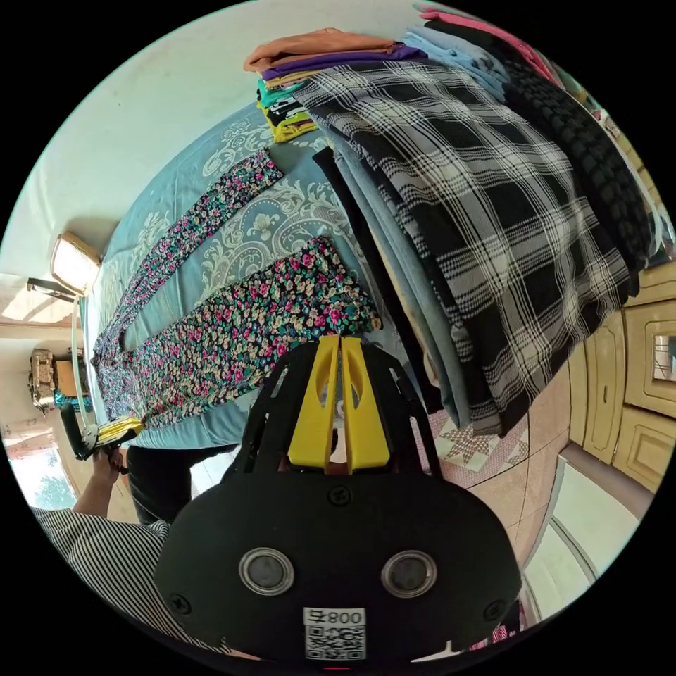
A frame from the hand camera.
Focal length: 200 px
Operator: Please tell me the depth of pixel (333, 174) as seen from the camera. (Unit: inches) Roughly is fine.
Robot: 7 inches
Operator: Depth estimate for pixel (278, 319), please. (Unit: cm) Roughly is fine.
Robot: 24 centimeters
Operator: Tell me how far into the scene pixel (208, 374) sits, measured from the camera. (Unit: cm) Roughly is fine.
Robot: 27 centimeters
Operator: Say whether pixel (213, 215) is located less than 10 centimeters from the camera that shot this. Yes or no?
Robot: No
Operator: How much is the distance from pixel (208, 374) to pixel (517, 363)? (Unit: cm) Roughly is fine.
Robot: 38 centimeters
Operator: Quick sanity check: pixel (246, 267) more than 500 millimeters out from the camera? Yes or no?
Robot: No
